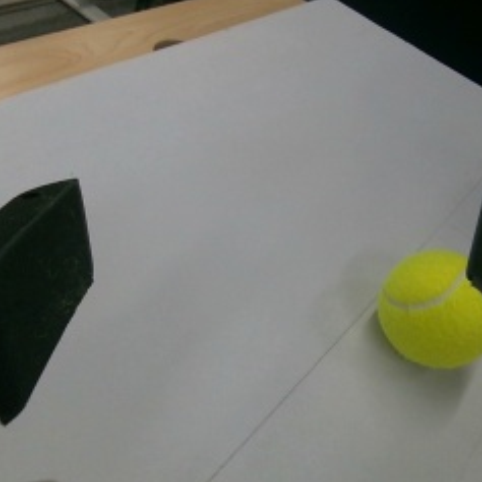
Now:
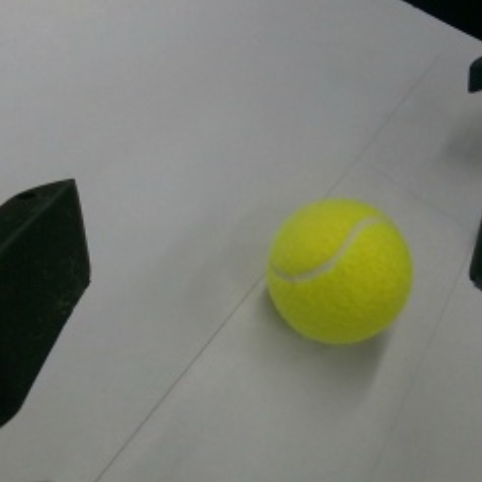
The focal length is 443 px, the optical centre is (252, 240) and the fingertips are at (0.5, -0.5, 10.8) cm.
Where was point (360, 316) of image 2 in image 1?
[461, 343]
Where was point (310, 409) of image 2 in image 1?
[408, 419]
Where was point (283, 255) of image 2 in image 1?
[399, 288]
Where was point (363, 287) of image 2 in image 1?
[466, 320]
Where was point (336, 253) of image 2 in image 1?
[446, 290]
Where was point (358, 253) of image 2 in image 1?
[464, 292]
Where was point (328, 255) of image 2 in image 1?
[439, 291]
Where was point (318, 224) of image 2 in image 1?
[429, 267]
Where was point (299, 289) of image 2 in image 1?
[413, 316]
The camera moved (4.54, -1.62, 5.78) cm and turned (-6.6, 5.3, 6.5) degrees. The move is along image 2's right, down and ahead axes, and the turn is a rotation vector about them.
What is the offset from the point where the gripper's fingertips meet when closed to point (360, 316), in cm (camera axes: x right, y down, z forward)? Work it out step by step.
In image 1: (461, 343)
Lens distortion: small
With the camera's turn undone = (461, 343) rotated by (6.6, -5.3, -6.5) degrees = (417, 267)
Parallax in x = 417 - 360 = 57 px
Pixels from centre = 417 - 252 = 165 px
Depth = (focal length * move right - pixels from centre * move ahead) / parallax = (443 * 4.54 - 165 * 5.78) / 57 = (2011.22 - 953.7) / 57 = 1057.52 / 57 = 18.6 cm
Right of the camera = (x - centre x) * depth / focal length = (360 - 252) * 18.6 / 443 = 4.5 cm
Down from the camera = (y - centre y) * depth / focal length = (316 - 240) * 18.6 / 443 = 3.2 cm
Offset = (right, down, depth) - fingertips = (4.5, 3.2, 18.6) - (0.5, -0.5, 10.8) = (4.0, 3.7, 7.8) cm
Would the fingertips close on that exact spot? no
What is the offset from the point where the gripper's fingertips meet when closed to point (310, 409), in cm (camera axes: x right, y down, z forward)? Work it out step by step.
In image 1: (408, 419)
Lens distortion: small
With the camera's turn undone = (408, 419) rotated by (6.6, -5.3, -6.5) degrees = (374, 343)
Parallax in y = 343 - 409 = -66 px
Pixels from centre = 343 - 240 = 103 px
Depth = (focal length * move down - pixels from centre * move ahead) / parallax = (443 * (-1.62) - 103 * 5.78) / (-66) = (-717.66 - 595.34) / (-66) = -1313 / (-66) = 19.9 cm
Right of the camera = (x - centre x) * depth / focal length = (310 - 252) * 19.9 / 443 = 2.6 cm
Down from the camera = (y - centre y) * depth / focal length = (409 - 240) * 19.9 / 443 = 7.6 cm
Offset = (right, down, depth) - fingertips = (2.6, 7.6, 19.9) - (0.5, -0.5, 10.8) = (2.1, 8.1, 9.1) cm
Would the fingertips close on that exact spot? no
